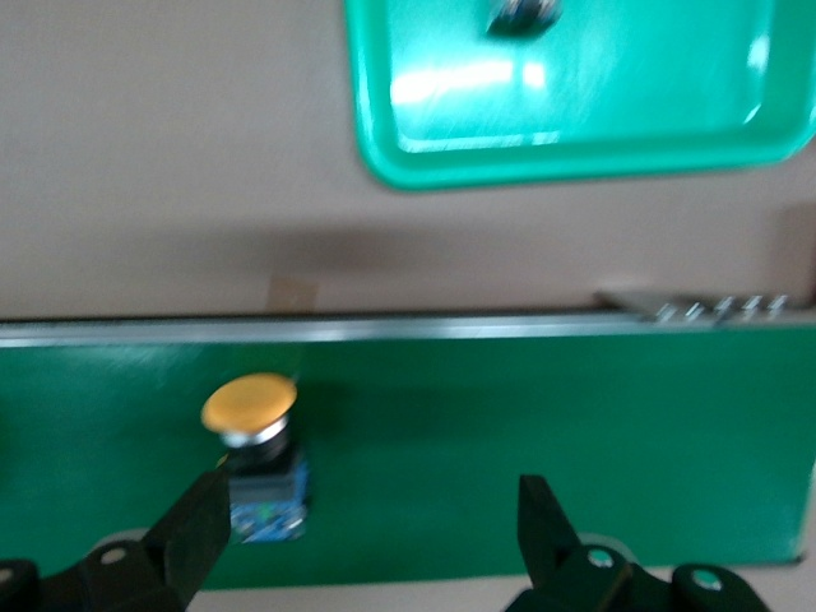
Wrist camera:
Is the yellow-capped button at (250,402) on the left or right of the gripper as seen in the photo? The yellow-capped button at (250,402)? left.
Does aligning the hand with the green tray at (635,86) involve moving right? yes
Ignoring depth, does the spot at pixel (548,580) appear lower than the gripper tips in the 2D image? Yes.
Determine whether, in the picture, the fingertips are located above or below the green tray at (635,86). The fingertips appear below the green tray at (635,86) in the picture.
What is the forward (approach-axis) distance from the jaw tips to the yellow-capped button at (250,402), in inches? Approx. 2.5 in.
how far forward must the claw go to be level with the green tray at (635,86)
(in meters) 0.133 m along the approach axis.
